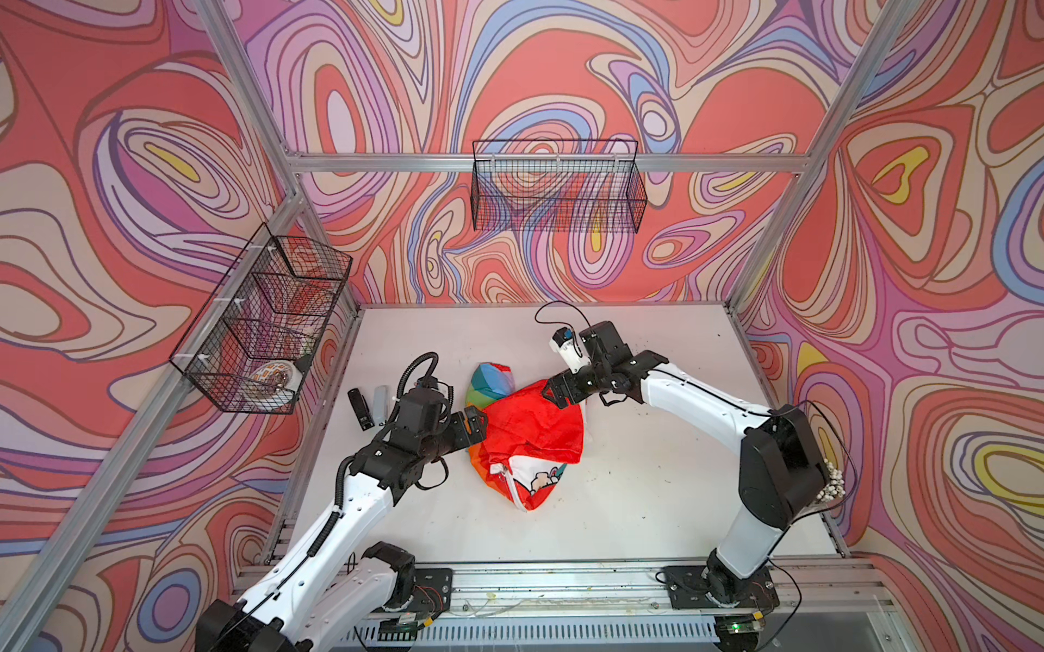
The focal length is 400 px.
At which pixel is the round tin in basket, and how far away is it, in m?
(276, 381), 0.717 m
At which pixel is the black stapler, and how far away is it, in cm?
(360, 406), 96.6 cm
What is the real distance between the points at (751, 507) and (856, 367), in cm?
50.0
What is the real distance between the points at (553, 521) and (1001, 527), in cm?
68.0
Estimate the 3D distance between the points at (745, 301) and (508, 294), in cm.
72.7
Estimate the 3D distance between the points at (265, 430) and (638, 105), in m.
1.065
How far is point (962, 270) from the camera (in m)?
0.605
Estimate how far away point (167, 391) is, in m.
0.592
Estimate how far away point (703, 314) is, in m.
1.241
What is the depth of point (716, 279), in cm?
120.1
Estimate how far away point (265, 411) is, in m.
0.695
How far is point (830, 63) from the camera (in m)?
0.783
